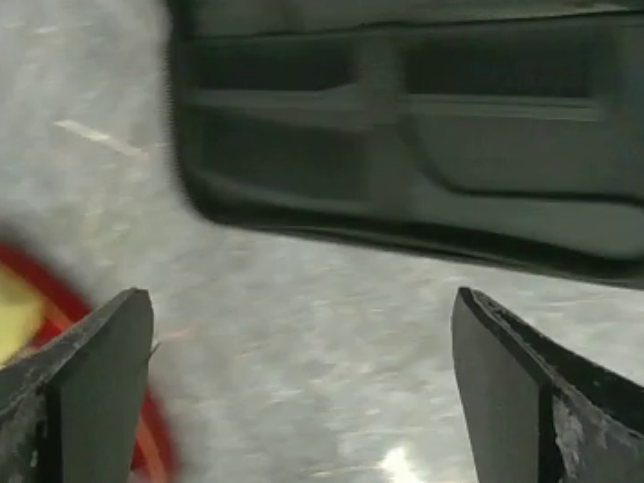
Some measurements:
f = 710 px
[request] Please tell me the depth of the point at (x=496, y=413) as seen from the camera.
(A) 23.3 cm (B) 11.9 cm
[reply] B
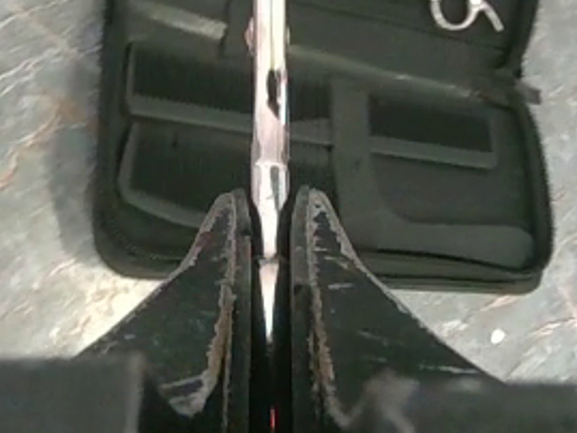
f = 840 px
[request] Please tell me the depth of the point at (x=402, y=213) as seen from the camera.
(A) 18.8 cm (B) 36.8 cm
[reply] B
